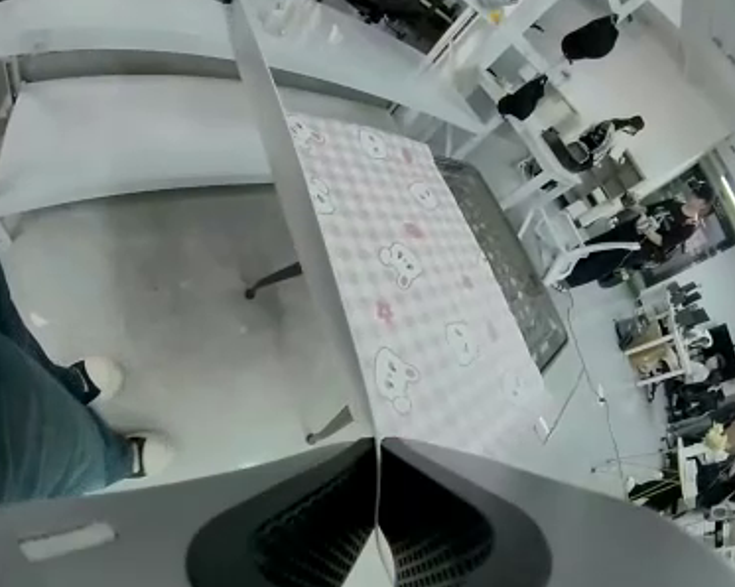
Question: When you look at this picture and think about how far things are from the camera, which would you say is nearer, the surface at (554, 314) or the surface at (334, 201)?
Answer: The nearer to the camera, of the surface at (554, 314) and the surface at (334, 201), is the surface at (334, 201).

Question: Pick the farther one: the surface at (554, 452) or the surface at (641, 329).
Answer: For the surface at (554, 452) versus the surface at (641, 329), the deeper object is the surface at (641, 329).

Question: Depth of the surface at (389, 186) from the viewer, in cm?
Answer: The surface at (389, 186) sits 58.0 centimetres from the camera.

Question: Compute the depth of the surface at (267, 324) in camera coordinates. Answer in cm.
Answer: Seen from the camera, the surface at (267, 324) lies at a depth of 102.9 centimetres.

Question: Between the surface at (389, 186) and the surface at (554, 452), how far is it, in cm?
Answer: A straight line from the surface at (554, 452) to the surface at (389, 186) would be 192.2 centimetres long.

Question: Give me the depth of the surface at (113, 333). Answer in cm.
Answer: The distance between the lens and the surface at (113, 333) is 76.2 centimetres.

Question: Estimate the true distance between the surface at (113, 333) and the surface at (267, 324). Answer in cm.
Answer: The actual distance between the surface at (113, 333) and the surface at (267, 324) is close to 50.1 centimetres.

